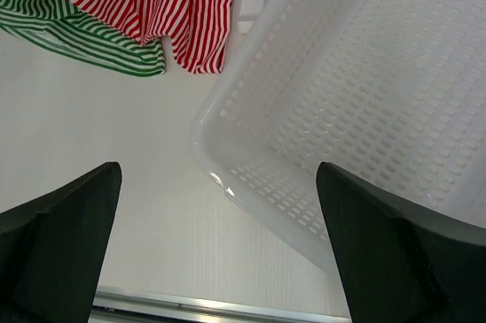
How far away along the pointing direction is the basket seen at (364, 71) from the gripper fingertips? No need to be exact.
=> About 8 in, forward only.
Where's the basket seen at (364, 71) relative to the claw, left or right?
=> right
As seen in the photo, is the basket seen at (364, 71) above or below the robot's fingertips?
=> In the photo, the basket seen at (364, 71) is above the robot's fingertips.
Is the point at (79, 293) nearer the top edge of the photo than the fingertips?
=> No.
